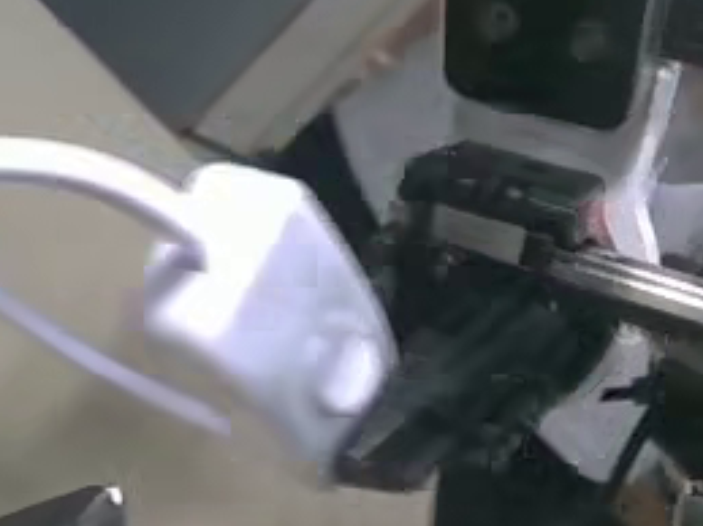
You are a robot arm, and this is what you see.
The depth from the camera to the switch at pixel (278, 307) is 0.151 m.
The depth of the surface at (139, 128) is 0.651 m.
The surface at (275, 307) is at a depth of 0.151 m.
